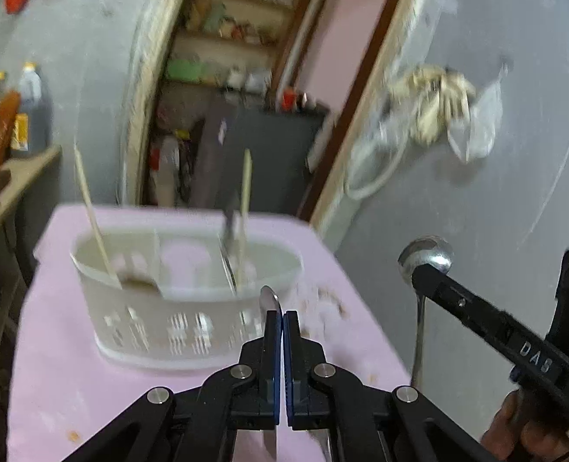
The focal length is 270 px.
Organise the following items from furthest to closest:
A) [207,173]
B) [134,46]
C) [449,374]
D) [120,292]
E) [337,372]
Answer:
[207,173] → [449,374] → [134,46] → [120,292] → [337,372]

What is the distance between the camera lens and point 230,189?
1.23 meters

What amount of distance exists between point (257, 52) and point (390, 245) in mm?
1762

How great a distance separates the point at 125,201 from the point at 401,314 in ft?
3.16

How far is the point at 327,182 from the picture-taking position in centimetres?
101.7

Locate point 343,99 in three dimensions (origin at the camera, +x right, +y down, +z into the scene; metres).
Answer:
(0.296, -0.673, 1.216)

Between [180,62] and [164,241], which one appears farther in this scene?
[180,62]

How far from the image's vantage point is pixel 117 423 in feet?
0.15

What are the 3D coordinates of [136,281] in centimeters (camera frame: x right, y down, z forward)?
(-9.3, 3.0, 14.8)

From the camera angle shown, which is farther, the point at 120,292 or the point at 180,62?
the point at 180,62

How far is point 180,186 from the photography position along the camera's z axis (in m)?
1.68

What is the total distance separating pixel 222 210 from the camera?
4.205ft

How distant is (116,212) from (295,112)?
42.47 inches

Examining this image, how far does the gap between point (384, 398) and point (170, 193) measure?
1.78 meters

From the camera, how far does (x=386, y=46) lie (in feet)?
2.38

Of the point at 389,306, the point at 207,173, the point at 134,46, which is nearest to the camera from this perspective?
the point at 134,46

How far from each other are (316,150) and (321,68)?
2.022 feet

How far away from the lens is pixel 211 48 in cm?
157.4

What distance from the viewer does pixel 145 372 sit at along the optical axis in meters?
0.21

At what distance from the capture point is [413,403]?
5.8 centimetres

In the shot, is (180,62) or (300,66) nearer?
(180,62)

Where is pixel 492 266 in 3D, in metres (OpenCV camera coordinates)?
(0.553, 0.083, 0.544)

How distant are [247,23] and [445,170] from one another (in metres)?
1.75
